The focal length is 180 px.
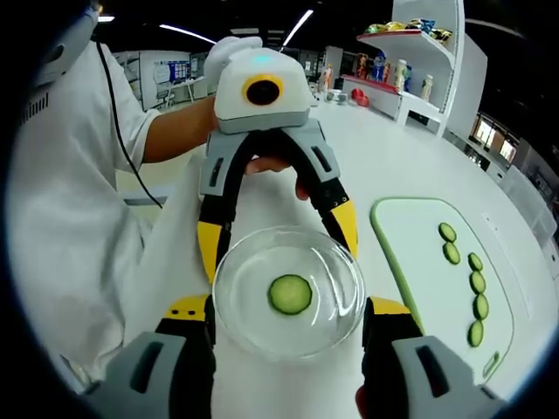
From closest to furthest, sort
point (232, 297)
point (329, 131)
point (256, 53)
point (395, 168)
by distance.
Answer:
point (256, 53)
point (232, 297)
point (395, 168)
point (329, 131)

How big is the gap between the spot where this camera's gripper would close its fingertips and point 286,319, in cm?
3.0

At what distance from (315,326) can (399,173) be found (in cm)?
30.3

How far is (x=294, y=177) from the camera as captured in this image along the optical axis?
25.0 centimetres

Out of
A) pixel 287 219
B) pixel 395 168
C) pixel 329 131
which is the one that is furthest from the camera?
pixel 329 131

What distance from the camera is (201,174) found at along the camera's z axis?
138 millimetres

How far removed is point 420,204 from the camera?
0.225 m

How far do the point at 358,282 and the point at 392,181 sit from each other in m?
0.214

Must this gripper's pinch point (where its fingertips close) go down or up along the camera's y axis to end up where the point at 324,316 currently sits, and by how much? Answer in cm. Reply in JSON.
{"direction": "down", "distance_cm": 2.4}

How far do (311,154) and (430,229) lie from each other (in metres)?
0.183

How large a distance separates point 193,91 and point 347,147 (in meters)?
6.645

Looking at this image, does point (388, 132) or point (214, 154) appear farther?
point (388, 132)

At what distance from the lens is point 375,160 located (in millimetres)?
324

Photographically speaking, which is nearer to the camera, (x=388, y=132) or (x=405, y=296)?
(x=405, y=296)

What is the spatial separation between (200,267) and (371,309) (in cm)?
13.6

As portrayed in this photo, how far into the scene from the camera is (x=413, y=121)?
89.0 centimetres

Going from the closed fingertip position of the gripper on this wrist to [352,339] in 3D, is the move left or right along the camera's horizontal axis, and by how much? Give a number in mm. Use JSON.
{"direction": "right", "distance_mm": 34}

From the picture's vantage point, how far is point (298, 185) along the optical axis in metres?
0.170

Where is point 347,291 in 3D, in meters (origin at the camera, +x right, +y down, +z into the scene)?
(0.043, 0.063, 0.128)

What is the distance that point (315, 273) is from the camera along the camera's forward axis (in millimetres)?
144

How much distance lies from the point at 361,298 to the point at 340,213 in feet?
0.221

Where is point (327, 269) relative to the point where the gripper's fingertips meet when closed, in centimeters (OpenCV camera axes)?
(1.9, -0.7, 1.6)

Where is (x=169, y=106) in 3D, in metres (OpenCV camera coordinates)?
(-4.231, -3.607, 4.560)

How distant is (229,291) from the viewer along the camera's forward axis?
0.127m

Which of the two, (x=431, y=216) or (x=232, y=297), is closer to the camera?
(x=232, y=297)

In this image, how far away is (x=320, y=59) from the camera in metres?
4.849

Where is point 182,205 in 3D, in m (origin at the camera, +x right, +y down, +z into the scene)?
(-0.131, -0.006, 0.193)
